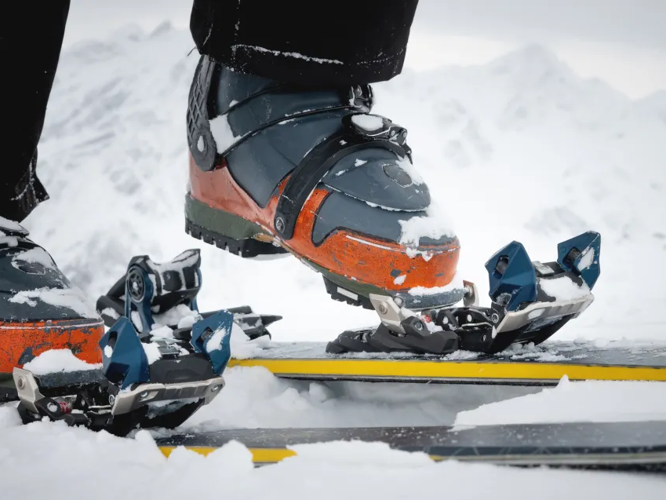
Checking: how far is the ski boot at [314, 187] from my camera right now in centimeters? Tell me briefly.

Seen from the camera, the ski boot at [314, 187] lies at a depth of 96.9 centimetres.

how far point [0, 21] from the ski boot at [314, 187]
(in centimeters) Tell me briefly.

A straight line from point [0, 21] to the ski boot at [314, 187] would be 29.6 centimetres long.

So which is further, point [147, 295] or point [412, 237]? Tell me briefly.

Of the two, point [147, 295] and point [412, 237], the farther is point [147, 295].

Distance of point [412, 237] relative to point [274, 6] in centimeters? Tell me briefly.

Measured in 3D, the distance from point [274, 6] to point [412, 237] is 22.8 centimetres.

